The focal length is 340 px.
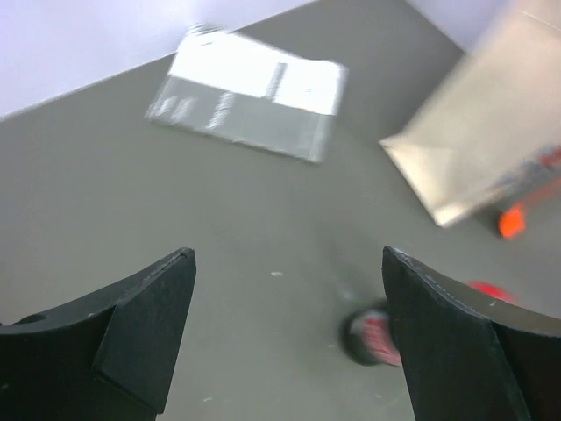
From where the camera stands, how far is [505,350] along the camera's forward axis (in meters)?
0.063

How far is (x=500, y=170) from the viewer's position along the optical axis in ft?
1.254

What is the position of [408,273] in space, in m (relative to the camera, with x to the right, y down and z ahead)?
(0.042, 0.021, 0.115)

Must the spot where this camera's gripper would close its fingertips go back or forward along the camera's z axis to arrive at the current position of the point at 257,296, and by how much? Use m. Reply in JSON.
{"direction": "forward", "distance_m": 0.264}

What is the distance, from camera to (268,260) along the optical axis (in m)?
0.433

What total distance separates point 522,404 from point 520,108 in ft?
1.213

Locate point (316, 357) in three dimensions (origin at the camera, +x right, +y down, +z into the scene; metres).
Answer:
(0.037, 0.167, 0.391)

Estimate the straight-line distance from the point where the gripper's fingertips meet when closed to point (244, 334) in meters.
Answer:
0.279

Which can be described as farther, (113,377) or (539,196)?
(539,196)

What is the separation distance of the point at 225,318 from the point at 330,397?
0.146 metres

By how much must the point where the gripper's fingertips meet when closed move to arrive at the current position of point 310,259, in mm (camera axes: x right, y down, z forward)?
(32, 42, 289)

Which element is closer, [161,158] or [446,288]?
[446,288]

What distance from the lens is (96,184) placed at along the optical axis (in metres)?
0.455

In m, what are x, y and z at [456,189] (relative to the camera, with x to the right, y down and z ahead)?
(0.223, -0.029, 0.444)

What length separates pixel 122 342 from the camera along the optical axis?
8.6cm

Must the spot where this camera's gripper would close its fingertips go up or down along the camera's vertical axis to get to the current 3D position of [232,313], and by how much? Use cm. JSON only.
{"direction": "down", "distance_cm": 10.1}

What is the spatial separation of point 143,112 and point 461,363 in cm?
53.0

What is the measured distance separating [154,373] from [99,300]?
3.3 cm

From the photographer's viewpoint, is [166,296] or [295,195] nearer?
[166,296]

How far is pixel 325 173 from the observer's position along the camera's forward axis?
0.491 m

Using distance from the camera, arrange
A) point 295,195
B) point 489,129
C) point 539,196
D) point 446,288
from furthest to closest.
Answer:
point 539,196, point 295,195, point 489,129, point 446,288

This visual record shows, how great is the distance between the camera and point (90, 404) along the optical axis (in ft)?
0.246

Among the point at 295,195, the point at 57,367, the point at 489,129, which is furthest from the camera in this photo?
the point at 295,195

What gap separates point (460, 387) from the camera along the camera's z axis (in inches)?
3.14

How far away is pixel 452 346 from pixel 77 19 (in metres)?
0.555

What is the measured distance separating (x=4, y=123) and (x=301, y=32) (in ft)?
1.598

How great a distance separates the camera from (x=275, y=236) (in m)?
0.446
